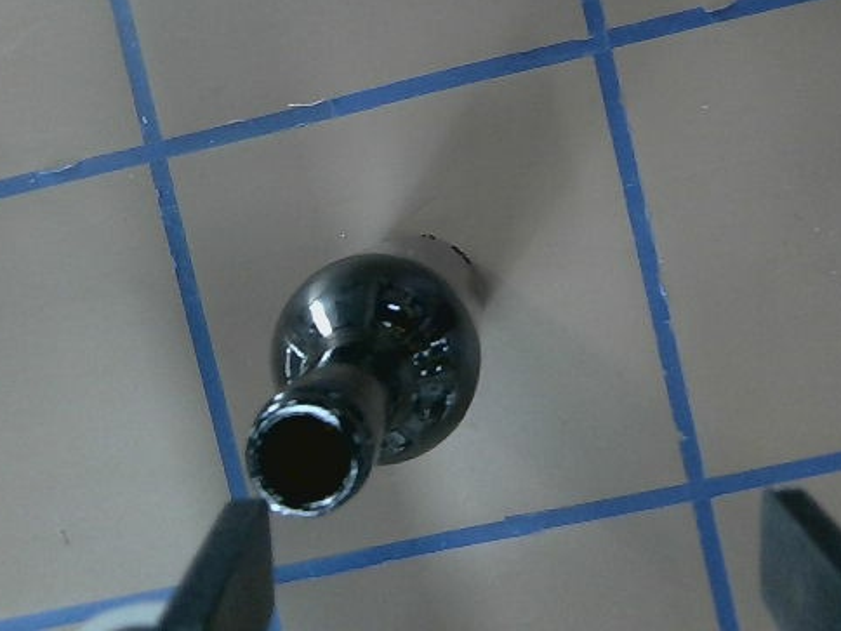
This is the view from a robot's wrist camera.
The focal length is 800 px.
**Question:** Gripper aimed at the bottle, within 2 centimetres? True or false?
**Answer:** False.

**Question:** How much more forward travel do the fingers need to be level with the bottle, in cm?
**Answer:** 9.2

